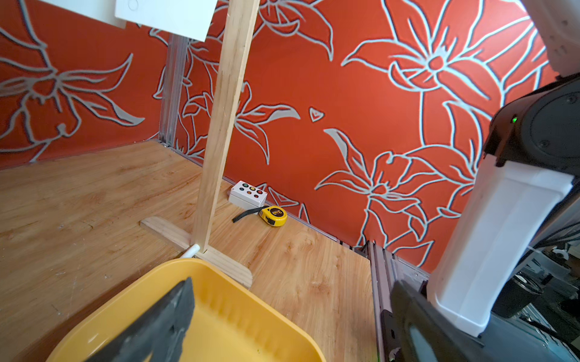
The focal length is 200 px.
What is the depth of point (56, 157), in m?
0.434
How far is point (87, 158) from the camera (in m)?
0.450
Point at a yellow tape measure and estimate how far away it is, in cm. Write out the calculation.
Location: (272, 214)
Edges: (265, 207), (283, 224)
Size in the image = √((283 − 265)² + (224 − 207)²) = 25 px
Physical size ≈ 5.8 cm
Depth = focal length × physical size / size in the image = 200 × 5.8 / 25 = 46.4 cm
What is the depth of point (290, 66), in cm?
53.1
